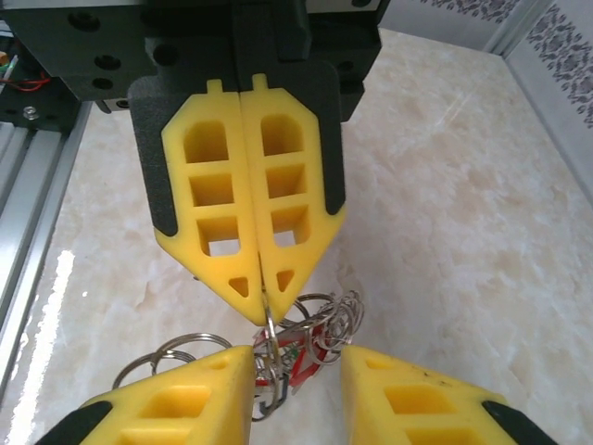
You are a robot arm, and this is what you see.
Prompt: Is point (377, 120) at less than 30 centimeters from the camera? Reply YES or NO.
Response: NO

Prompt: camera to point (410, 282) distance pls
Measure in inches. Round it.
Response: 15 inches

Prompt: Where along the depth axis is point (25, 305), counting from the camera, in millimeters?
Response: 284 millimeters

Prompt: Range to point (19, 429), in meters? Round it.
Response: 0.24 meters

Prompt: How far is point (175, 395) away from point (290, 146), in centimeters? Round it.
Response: 7 centimeters

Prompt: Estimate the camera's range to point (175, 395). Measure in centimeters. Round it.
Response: 7 centimeters

